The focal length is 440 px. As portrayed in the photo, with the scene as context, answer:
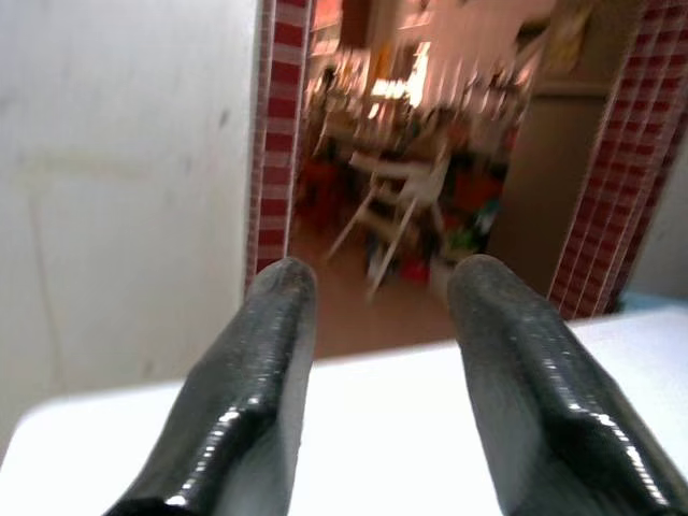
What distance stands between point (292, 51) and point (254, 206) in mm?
237

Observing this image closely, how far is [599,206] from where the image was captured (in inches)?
43.02

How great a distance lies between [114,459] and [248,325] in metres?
0.26

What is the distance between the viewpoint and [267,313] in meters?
0.07

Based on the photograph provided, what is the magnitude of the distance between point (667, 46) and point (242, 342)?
124.5 cm

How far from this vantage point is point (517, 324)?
0.07 m

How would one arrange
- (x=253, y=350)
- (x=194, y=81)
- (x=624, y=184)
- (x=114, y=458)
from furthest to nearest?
1. (x=624, y=184)
2. (x=194, y=81)
3. (x=114, y=458)
4. (x=253, y=350)

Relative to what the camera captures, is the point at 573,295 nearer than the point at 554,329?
No

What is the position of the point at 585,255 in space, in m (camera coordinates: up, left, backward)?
(-0.015, -0.635, -1.125)

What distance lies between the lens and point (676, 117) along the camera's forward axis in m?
0.95

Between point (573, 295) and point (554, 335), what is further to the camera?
point (573, 295)

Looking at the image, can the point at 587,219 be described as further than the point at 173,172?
Yes

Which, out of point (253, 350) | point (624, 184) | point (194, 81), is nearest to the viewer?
point (253, 350)

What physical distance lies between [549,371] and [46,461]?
0.31 meters

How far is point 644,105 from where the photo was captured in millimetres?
997

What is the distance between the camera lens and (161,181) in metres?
0.65

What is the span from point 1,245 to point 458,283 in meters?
0.72

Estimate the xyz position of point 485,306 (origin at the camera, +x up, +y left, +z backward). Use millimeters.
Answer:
(-10, -26, -78)

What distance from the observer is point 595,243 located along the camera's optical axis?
110.1cm

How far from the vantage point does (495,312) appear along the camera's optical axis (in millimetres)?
74

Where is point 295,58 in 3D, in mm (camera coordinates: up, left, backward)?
(278, 69, -629)

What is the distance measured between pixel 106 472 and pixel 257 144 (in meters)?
0.50

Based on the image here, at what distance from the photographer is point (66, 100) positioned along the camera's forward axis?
582 mm
